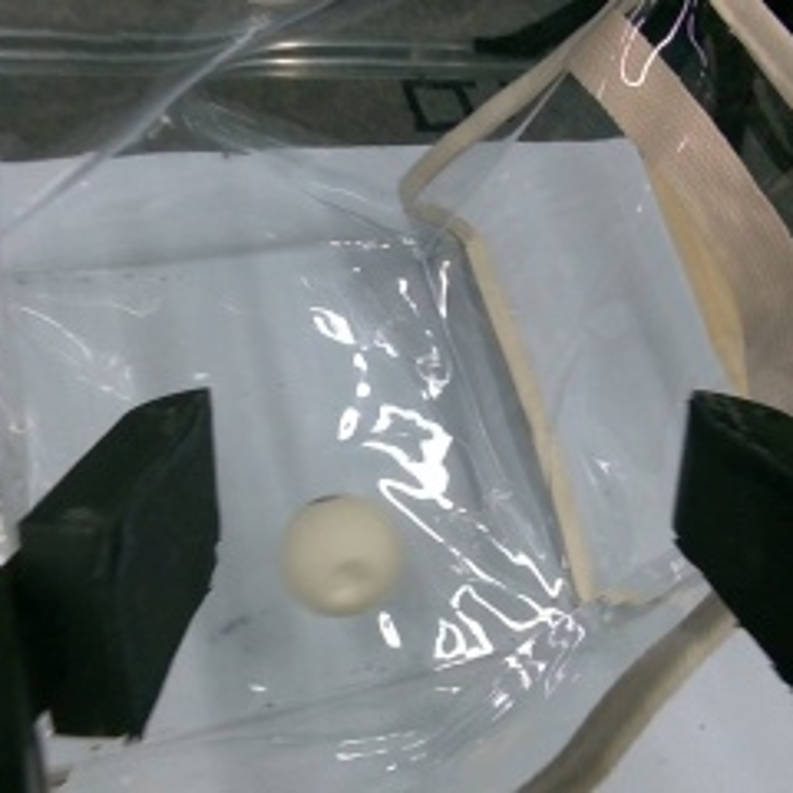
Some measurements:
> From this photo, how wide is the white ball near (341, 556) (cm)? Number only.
5.1
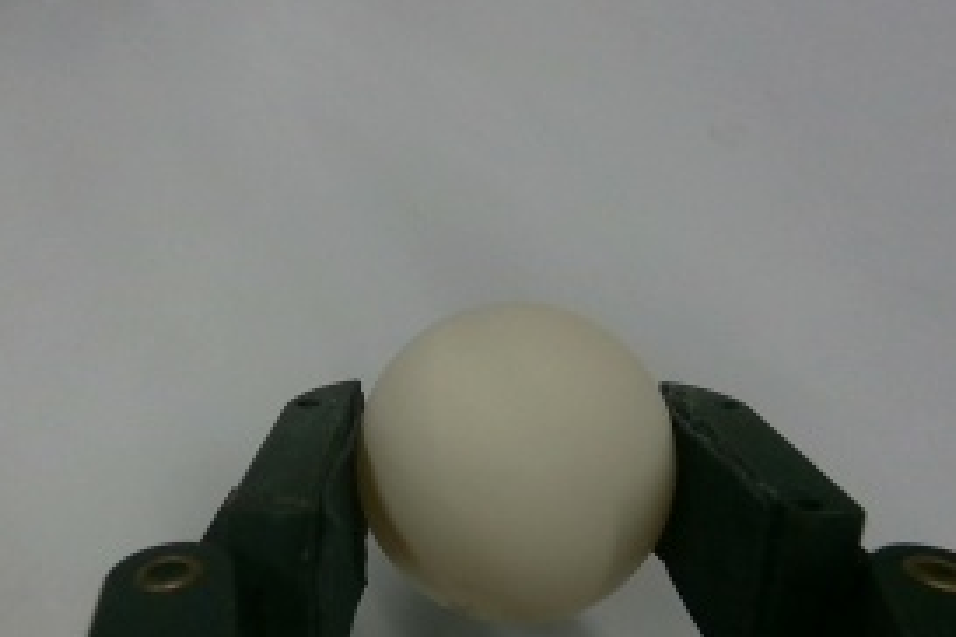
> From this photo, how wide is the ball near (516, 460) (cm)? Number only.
3.5
